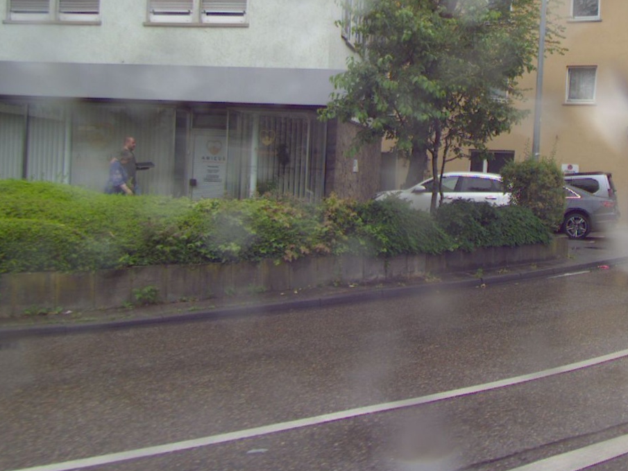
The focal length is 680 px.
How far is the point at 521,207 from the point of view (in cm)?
1199

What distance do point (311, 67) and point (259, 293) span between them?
549cm

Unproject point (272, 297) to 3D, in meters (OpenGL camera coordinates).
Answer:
(-0.51, -0.76, -8.91)

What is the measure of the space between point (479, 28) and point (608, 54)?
574 inches

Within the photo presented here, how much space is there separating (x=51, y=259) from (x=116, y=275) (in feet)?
2.35

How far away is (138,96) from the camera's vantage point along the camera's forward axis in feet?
48.0

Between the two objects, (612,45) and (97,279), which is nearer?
(97,279)

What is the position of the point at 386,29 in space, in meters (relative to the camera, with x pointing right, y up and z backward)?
(1.16, 3.18, -10.74)

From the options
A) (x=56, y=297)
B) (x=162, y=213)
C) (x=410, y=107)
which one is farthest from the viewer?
(x=410, y=107)

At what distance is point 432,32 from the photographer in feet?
35.5

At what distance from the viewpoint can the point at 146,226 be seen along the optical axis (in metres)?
8.42

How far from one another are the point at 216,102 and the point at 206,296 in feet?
24.7

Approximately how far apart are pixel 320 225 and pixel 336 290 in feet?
2.95

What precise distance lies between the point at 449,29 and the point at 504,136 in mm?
14485

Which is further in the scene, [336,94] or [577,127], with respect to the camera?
[577,127]

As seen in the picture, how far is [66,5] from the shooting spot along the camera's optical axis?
14.9 meters

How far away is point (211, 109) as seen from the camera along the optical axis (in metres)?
18.5

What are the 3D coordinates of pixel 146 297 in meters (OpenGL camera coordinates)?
(-1.97, -0.70, -8.38)

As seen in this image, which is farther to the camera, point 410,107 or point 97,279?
point 410,107

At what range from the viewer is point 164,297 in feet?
27.7

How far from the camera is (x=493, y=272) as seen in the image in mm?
11102

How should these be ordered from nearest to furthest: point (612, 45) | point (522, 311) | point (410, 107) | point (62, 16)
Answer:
point (410, 107) < point (522, 311) < point (62, 16) < point (612, 45)

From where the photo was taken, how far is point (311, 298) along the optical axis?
9007 mm
